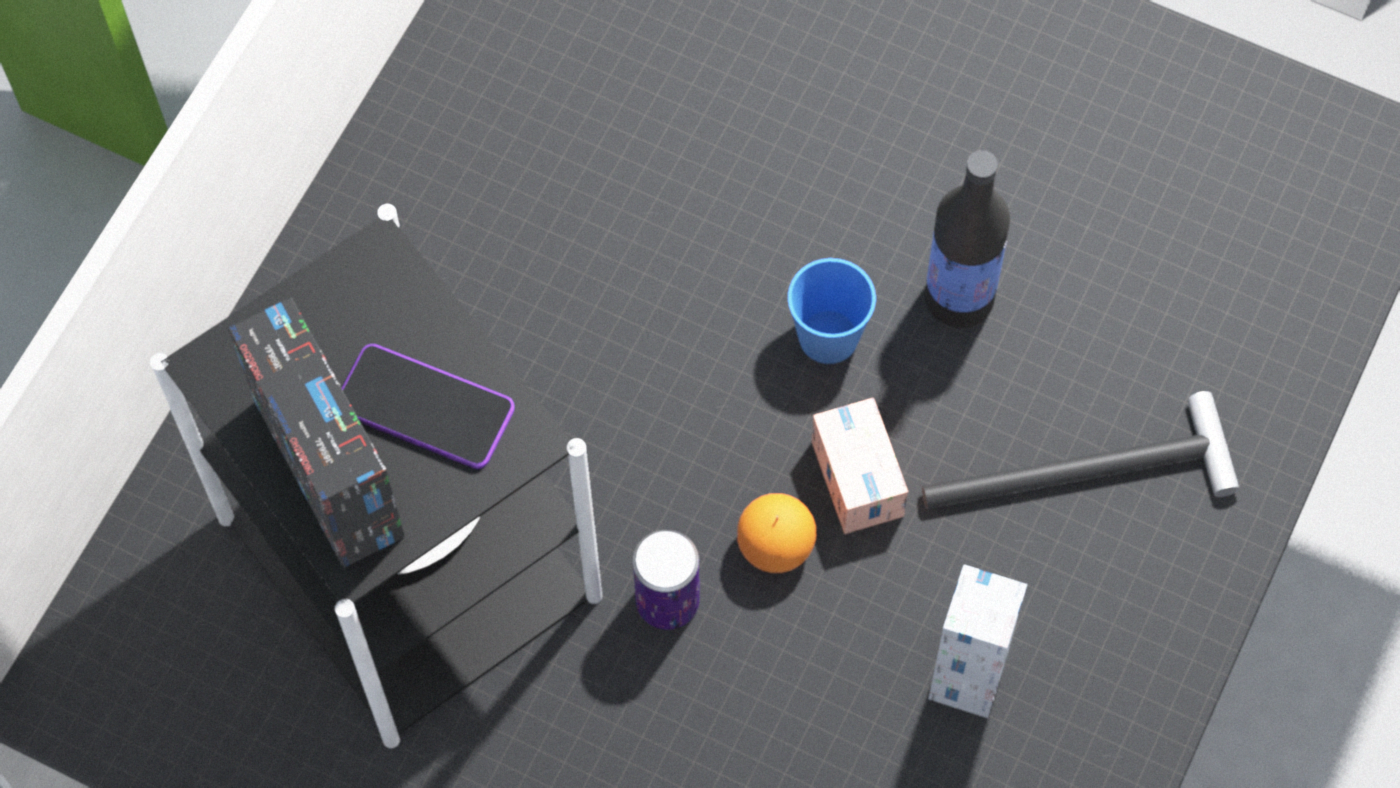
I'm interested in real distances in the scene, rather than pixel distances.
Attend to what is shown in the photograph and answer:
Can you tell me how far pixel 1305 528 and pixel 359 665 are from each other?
170.2cm

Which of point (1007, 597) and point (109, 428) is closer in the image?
point (1007, 597)

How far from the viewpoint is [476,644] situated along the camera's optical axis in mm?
2977

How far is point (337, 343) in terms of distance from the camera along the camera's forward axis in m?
2.684

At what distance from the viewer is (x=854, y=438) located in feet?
9.834

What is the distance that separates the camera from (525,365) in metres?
3.111

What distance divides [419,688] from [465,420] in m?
0.426

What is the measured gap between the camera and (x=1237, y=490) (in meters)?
3.035

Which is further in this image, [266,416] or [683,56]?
[683,56]

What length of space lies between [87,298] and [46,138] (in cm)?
152.4

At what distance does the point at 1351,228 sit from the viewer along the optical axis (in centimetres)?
317.0

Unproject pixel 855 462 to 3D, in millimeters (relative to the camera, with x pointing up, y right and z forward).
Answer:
(-71, 160, 2986)

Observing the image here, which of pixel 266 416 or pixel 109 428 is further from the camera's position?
pixel 109 428

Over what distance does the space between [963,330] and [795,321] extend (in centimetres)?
20.4

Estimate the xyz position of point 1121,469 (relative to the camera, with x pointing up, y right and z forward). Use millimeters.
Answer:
(-79, 442, 3037)

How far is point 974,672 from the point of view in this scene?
283.8 cm

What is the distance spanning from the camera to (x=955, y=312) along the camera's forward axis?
3092 millimetres
